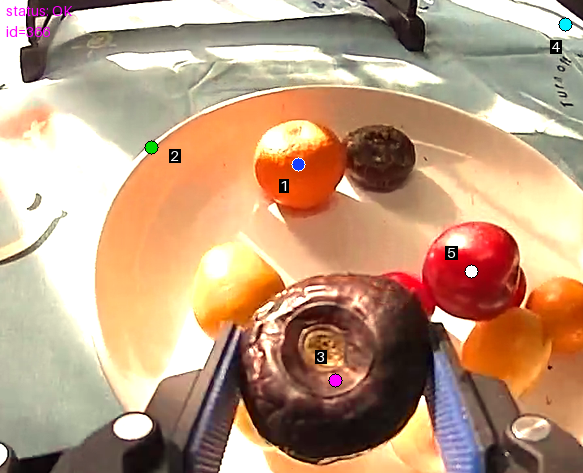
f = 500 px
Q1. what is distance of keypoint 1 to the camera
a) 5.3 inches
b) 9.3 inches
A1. b)

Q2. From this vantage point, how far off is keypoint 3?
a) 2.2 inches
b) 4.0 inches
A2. b)

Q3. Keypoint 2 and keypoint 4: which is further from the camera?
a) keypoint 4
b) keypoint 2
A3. a)

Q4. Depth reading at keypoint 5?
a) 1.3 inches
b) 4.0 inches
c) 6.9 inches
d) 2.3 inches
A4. c)

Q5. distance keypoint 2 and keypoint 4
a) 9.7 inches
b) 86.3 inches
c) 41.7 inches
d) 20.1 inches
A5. d)

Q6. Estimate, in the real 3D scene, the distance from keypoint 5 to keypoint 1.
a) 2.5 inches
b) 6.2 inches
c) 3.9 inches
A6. c)

